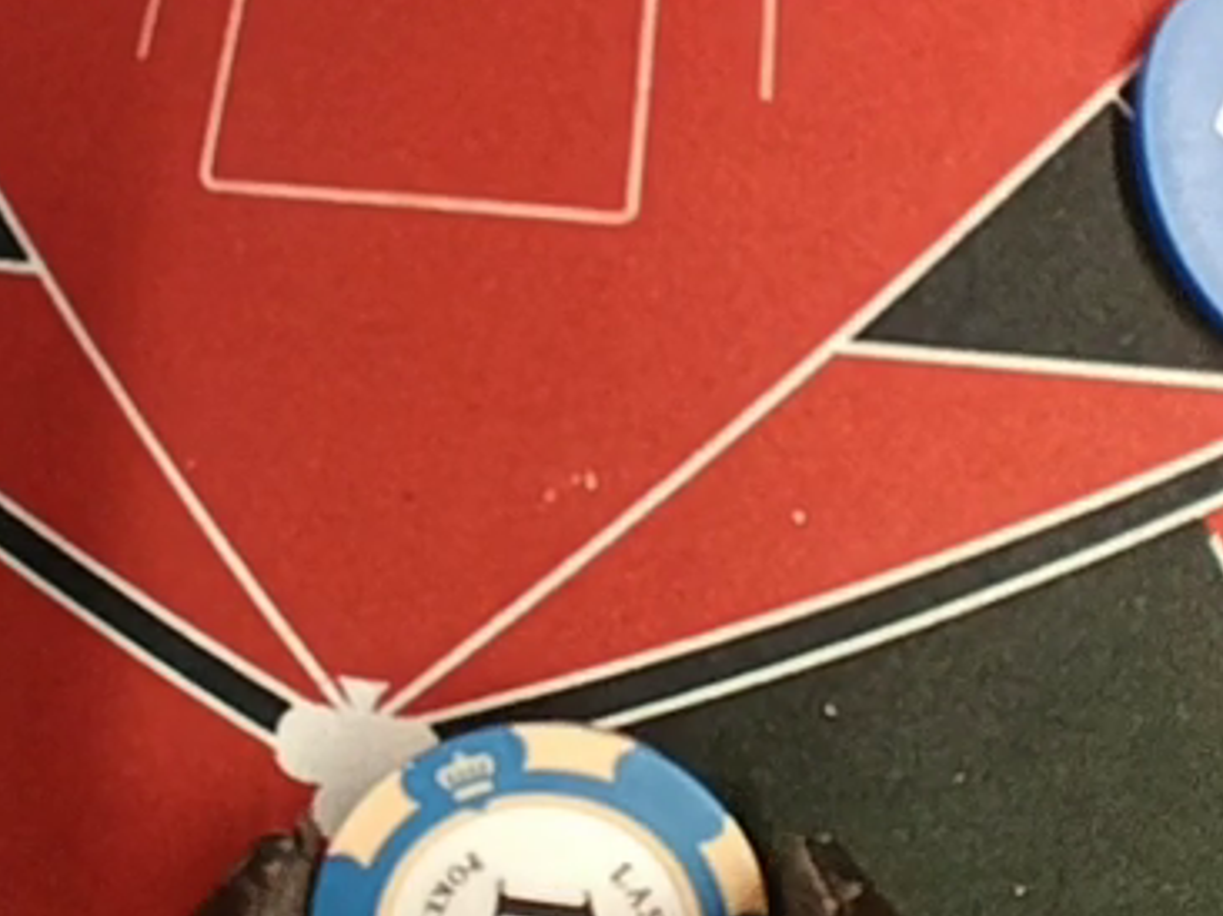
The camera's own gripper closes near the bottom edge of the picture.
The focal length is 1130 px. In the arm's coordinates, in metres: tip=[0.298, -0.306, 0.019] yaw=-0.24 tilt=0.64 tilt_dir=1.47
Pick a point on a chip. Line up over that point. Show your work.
Chip: pixel (542, 900)
Spot straight below the gripper: (545, 891)
Error right in the picture ≈ 0.000 m
Error up in the picture ≈ 0.001 m
Picture right, in the arm's axes = (cos(yaw), sin(yaw)) = (cos(-0.24), sin(-0.24)) = (0.971, -0.238)
Picture up, in the arm's axes = (-sin(yaw), cos(yaw)) = (0.238, 0.971)
Move = error right × picture right + error up × picture up = 0.000 × (0.971, -0.238) + 0.001 × (0.238, 0.971) = (0.000, 0.001) m
Goal = tip + move = (0.298, -0.306) + (0.000, 0.001) = (0.298, -0.305) m
Length of the move = √(0.000² + 0.001²) = 0.001 m
Lined up before moving (within 0.02 m)? 0.001 < 0.02, so yes
